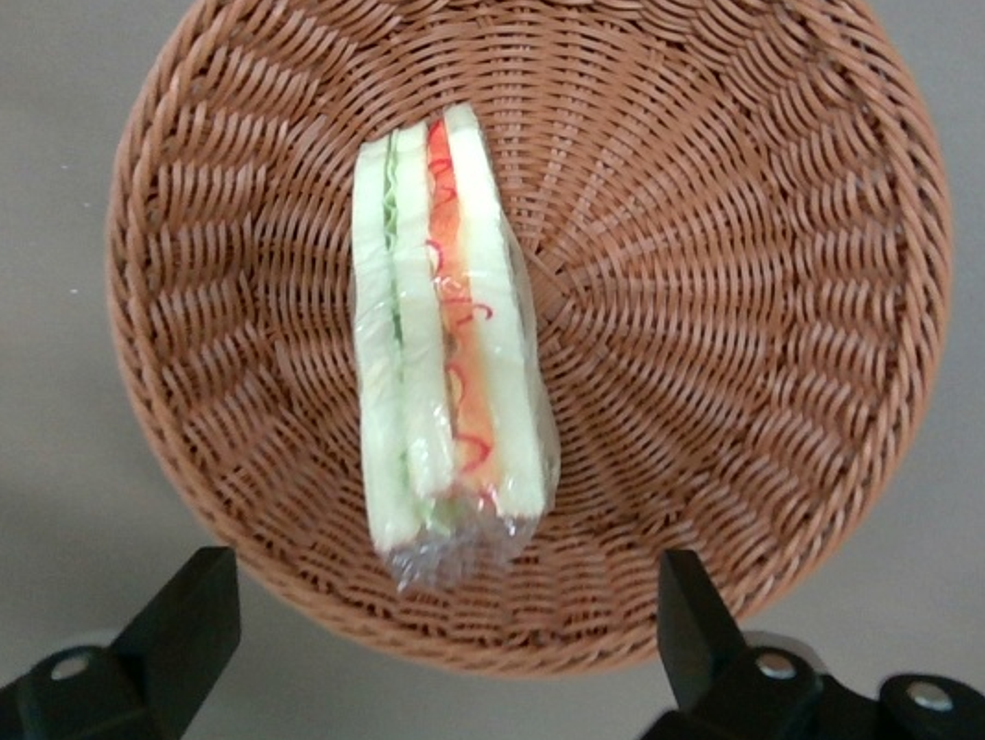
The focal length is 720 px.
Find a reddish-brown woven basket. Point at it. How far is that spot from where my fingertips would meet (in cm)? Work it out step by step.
Where the fingertips would meet: at (453, 559), depth: about 16.3 cm
Reddish-brown woven basket: at (709, 128), depth: about 26.9 cm
Forward = object depth - fingertip depth = 26.9 - 16.3 = 10.6 cm
Right of the fingertips: about 8.9 cm
Down from the fingertips: about -12.9 cm
Straight-line distance = sqrt(forward^2 + right^2 + down^2) = sqrt(10.6^2 + 8.9^2 + (-12.9)^2) = 18.9 cm
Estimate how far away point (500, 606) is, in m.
0.29
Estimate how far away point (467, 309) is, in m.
0.21
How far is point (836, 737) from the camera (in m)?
0.10
